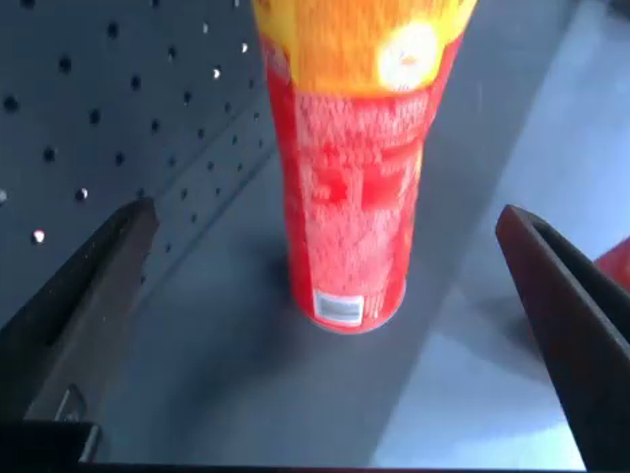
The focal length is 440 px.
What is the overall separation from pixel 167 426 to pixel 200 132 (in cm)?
14.9

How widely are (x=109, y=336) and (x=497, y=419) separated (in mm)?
188

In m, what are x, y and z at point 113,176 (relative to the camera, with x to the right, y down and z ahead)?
(-0.089, -0.026, 0.190)

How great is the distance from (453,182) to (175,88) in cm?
19.1

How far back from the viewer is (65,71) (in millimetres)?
152

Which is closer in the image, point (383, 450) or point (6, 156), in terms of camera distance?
point (6, 156)

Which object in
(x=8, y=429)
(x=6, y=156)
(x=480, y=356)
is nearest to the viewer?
(x=8, y=429)

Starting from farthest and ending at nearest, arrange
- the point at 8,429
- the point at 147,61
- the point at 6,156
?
the point at 147,61 > the point at 6,156 > the point at 8,429

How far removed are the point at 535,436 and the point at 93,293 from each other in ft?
0.680

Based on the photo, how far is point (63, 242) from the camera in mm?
179

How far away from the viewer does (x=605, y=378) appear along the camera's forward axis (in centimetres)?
8.3

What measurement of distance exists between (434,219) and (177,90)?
0.568 ft

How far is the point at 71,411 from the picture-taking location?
3.01 inches

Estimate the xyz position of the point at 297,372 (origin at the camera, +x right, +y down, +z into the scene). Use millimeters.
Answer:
(-9, 69, 221)

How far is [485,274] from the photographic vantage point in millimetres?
264

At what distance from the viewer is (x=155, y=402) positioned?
0.686 feet

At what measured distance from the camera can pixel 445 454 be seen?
202mm

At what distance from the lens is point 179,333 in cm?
23.0

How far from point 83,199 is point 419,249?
0.187m

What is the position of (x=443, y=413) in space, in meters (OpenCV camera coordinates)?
(0.062, 0.085, 0.213)

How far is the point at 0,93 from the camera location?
0.439 feet

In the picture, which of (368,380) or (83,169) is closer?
(83,169)

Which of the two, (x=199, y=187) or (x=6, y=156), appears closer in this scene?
(x=6, y=156)
